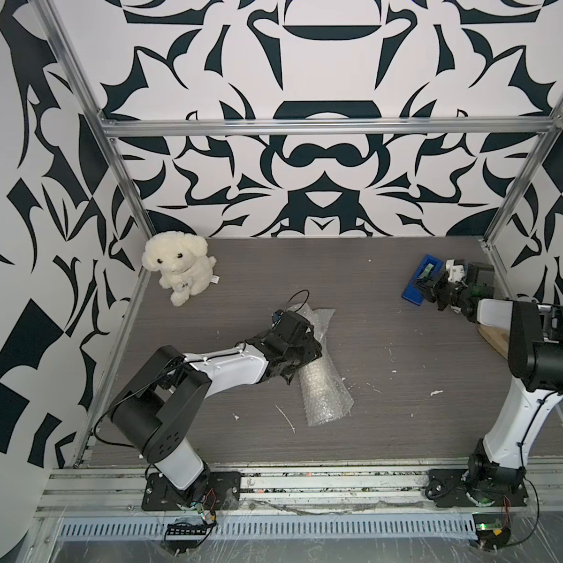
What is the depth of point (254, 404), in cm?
88.1
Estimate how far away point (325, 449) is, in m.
0.811
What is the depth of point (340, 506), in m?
0.745
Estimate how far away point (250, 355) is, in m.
0.627
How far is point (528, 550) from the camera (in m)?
0.695
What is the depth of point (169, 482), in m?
0.611
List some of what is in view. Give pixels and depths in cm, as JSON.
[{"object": "clear bubble wrap sheet", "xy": [327, 399], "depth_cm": 82.9}, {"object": "white slotted cable duct", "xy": [412, 526], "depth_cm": 72.2}, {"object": "white plush toy dog", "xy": [182, 262], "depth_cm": 94.6}]
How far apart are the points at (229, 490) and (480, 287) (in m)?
0.714
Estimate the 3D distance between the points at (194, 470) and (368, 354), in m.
0.506
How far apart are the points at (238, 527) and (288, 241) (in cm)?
83.3
